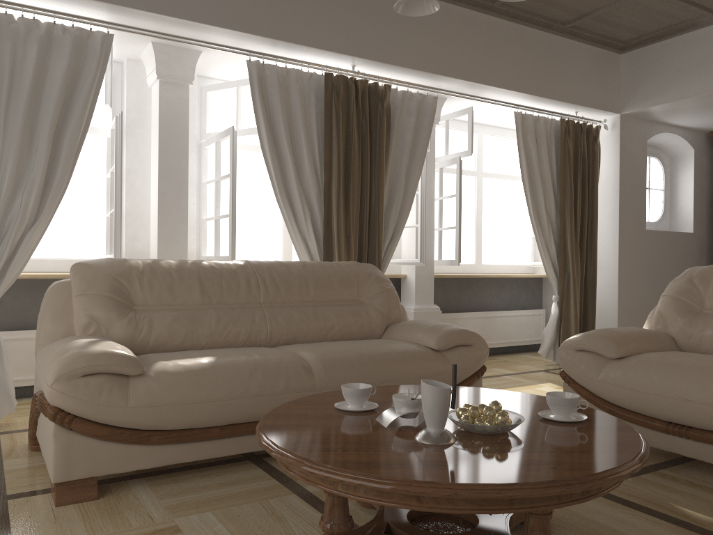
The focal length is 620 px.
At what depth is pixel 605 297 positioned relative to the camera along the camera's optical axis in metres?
5.85

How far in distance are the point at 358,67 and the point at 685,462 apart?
3217 mm

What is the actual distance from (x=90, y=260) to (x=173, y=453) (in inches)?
44.4

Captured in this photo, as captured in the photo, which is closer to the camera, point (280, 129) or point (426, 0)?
point (426, 0)

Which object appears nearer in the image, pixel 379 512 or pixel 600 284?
pixel 379 512

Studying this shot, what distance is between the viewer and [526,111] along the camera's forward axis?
18.6ft

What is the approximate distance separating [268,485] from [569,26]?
14.8 ft

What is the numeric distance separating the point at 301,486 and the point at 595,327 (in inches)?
170

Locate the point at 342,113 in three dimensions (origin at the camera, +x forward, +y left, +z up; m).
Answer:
(4.31, 0.09, 1.07)

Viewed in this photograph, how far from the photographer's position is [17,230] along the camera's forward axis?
10.9 ft

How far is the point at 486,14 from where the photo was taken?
4848mm

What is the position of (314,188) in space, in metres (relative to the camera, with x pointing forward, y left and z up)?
(4.25, 0.29, 0.54)

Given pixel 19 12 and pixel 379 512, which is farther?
pixel 19 12

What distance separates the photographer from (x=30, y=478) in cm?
250

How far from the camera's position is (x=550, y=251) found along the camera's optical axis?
5.52m

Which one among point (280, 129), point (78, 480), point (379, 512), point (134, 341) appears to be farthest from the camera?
point (280, 129)

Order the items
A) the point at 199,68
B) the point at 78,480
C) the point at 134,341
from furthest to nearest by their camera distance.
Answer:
the point at 199,68
the point at 134,341
the point at 78,480

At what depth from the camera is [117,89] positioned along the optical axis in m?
4.38

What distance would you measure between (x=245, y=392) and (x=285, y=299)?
0.85 metres

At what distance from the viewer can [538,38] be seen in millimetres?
5154

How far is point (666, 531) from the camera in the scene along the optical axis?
6.73 ft

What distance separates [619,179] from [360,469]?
200 inches

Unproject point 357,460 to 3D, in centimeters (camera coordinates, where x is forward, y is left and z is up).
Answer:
(153, 0, -48)
